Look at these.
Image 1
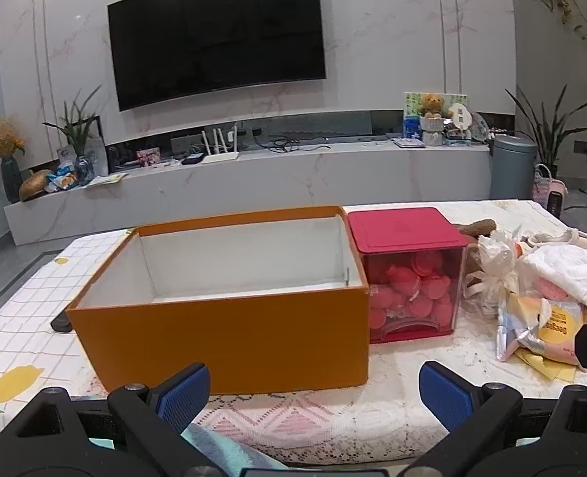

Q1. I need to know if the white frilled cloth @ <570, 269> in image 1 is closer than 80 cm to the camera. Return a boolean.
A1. true

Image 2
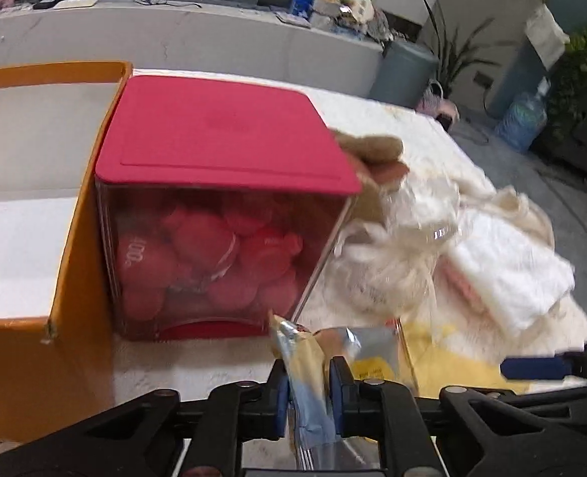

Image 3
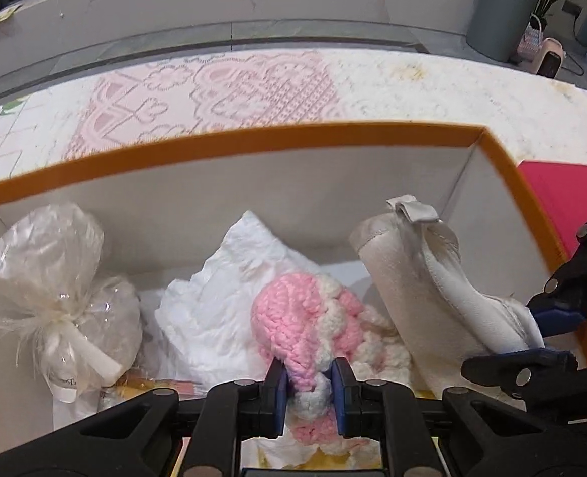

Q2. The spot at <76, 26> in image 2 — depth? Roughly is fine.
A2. 120 cm

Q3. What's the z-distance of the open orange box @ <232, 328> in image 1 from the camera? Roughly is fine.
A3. 31 cm

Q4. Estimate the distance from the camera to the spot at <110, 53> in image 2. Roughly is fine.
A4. 134 cm

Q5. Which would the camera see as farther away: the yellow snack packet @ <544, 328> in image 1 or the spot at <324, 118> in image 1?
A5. the spot at <324, 118> in image 1

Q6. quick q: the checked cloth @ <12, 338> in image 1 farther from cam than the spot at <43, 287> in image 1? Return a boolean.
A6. false

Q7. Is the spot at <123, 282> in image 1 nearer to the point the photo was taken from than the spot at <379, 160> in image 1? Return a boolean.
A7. true

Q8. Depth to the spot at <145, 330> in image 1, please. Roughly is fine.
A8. 32 cm

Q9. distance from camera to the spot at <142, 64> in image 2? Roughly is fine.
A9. 141 cm

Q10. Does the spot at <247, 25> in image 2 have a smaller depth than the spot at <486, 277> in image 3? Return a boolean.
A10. false

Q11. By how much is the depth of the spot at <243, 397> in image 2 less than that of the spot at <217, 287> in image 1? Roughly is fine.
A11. 43 cm

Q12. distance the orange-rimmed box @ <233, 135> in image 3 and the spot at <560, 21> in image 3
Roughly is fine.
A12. 247 cm

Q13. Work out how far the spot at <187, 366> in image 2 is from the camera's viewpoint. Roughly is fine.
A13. 19 cm

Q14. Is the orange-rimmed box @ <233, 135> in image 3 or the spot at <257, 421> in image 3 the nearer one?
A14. the spot at <257, 421> in image 3

